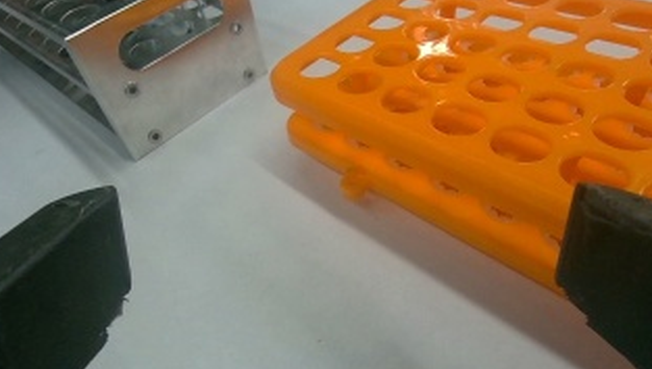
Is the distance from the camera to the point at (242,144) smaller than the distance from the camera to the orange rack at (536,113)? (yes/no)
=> no
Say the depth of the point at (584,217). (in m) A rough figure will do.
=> 0.08m
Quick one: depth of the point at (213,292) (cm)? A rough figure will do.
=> 18cm
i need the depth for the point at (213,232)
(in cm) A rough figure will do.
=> 20cm
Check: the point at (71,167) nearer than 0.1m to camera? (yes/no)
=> no
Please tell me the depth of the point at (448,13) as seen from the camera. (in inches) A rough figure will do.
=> 9in
